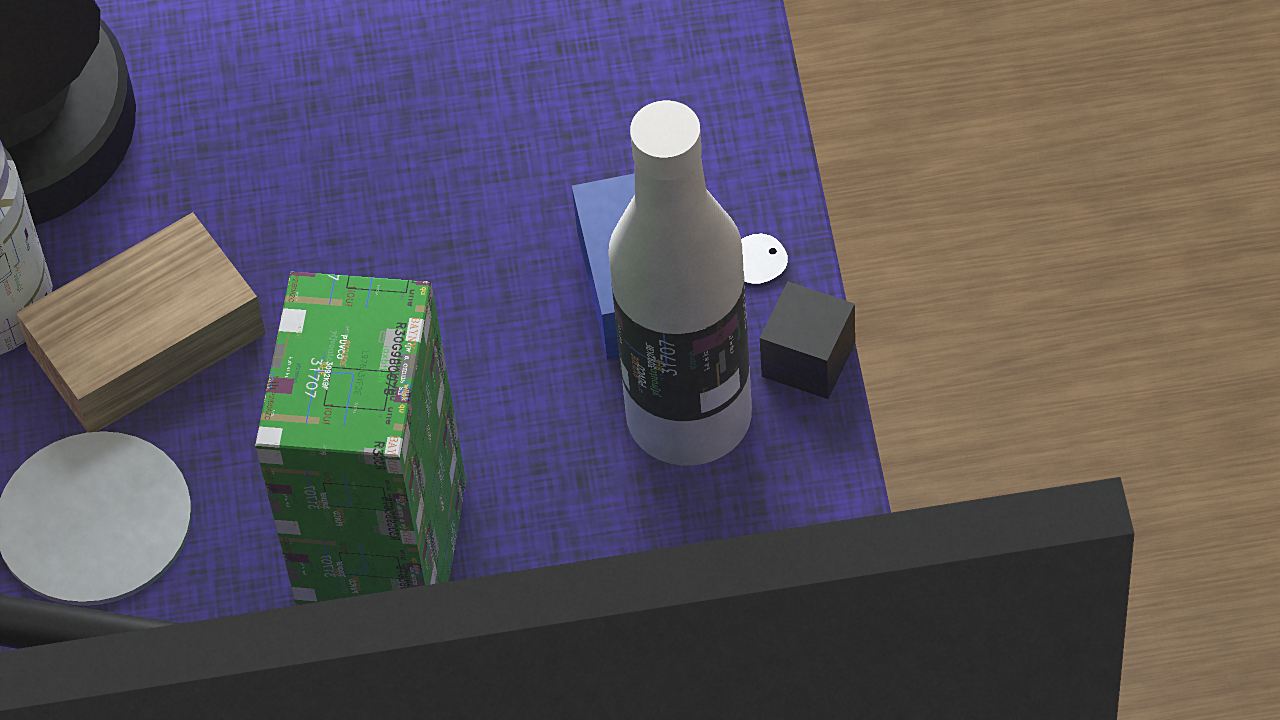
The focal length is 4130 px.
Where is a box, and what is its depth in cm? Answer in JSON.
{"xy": [361, 438], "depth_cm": 176.5}
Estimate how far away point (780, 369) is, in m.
1.961
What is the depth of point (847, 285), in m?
3.120
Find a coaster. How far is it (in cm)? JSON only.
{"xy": [94, 518], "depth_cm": 194.7}
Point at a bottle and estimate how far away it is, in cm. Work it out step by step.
Position in the image: (679, 299)
Edge pixels: (612, 289), (743, 276)
Span in pixels = sqrt((743 - 612)**2 + (289 - 276)**2) = 132 px
Physical span ~ 5.9 cm
Distance from the camera = focal length * physical span / span in pixels = 4130 * 5.9 / 132 = 184.6 cm
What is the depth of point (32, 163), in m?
2.021
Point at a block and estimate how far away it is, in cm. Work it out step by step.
Position in the image: (807, 340)
Edge pixels: (792, 386), (823, 293)
Span in pixels = sqrt((823 - 792)**2 + (386 - 293)**2) = 98 px
Physical span ~ 4.7 cm
Distance from the camera = focal length * physical span / span in pixels = 4130 * 4.7 / 98 = 198.1 cm
